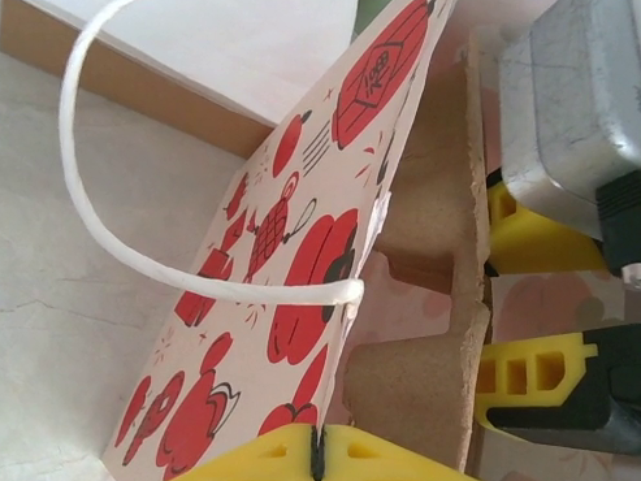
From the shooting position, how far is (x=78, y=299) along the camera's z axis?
0.295 metres

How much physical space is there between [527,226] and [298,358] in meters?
0.098

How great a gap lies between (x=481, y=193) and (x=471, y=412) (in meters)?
0.069

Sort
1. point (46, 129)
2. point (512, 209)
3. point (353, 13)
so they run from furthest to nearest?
point (353, 13) > point (46, 129) > point (512, 209)

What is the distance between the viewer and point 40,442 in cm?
26.9

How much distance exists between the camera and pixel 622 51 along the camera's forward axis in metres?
0.085

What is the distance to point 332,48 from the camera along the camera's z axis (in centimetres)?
36.5

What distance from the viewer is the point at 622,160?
81 mm

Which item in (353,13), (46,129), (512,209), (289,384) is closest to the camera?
(289,384)

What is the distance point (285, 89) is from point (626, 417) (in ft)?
0.890

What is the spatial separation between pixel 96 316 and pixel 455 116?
23.3cm

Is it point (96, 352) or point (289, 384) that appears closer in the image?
point (289, 384)

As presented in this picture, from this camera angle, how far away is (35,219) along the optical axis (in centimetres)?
29.1

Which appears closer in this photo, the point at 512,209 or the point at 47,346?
the point at 512,209

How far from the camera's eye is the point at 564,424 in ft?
0.431

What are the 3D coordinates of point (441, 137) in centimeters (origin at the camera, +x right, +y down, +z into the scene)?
(4.2, -3.6, 18.1)

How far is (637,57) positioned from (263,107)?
25.8 cm

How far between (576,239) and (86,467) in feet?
0.897

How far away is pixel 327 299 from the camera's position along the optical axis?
10.3 cm

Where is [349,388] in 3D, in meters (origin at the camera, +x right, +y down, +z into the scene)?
(0.010, 0.050, 0.172)

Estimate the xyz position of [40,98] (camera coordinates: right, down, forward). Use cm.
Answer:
(-16.8, -8.6, 30.6)

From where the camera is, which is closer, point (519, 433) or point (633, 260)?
point (633, 260)

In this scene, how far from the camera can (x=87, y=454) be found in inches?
11.02
